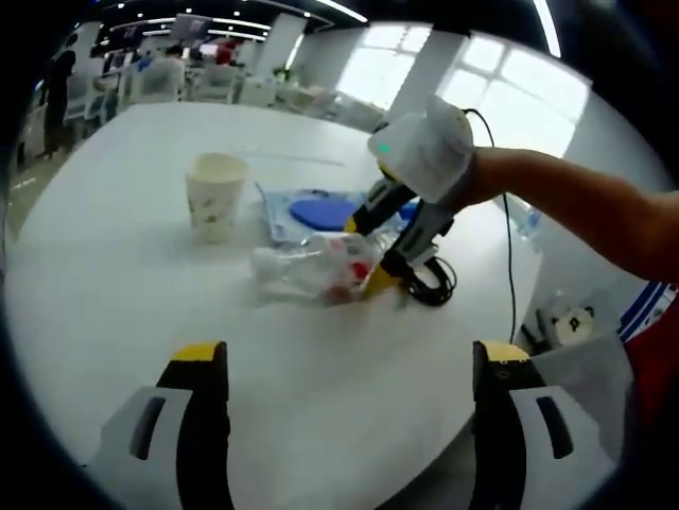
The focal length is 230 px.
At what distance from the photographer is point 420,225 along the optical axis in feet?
0.65

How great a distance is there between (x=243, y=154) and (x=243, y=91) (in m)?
2.76

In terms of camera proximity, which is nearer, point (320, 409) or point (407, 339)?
point (320, 409)

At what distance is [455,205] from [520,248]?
99.8cm

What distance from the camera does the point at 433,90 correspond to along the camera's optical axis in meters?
2.25

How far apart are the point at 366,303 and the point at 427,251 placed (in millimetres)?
91

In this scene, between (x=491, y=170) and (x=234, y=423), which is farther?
(x=491, y=170)

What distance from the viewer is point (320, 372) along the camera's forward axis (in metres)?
0.17

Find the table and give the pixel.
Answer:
(127, 319)

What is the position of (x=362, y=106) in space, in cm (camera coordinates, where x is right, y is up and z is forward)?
(17.2, 177.8, 243.4)

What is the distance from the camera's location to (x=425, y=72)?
226.1cm

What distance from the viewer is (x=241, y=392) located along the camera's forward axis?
4.96 inches

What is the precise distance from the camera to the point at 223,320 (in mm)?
163

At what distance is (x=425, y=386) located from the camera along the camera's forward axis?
7.42 inches

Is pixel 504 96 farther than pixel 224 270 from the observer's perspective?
Yes

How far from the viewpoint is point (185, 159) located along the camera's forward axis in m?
0.31

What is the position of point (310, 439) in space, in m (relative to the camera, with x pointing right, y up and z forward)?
(-0.028, -0.139, 0.118)

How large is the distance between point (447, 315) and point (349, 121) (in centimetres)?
285.8
